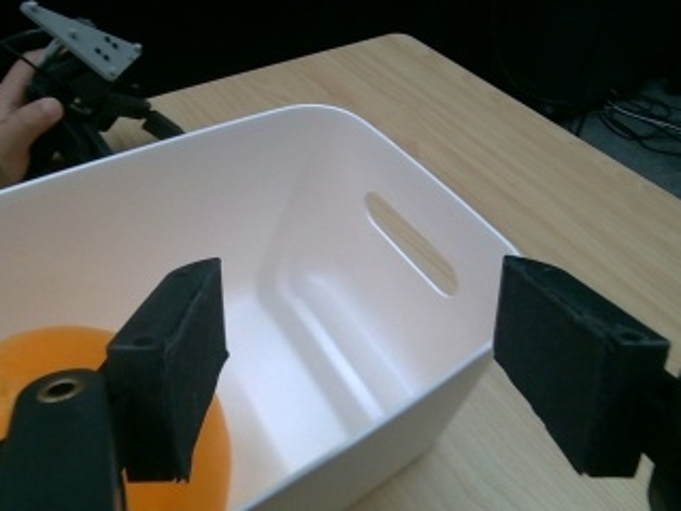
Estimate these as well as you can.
Q: How far off is the spot at pixel [67, 305] from the spot at pixel [79, 237] in cm?
A: 4.8 centimeters
Q: Is the separation between the spot at pixel [67, 305] and the camera under 13 centimeters?
A: no
Q: Estimate the camera's range to the spot at pixel [554, 54]. Answer in cm.
A: 153.2 centimeters
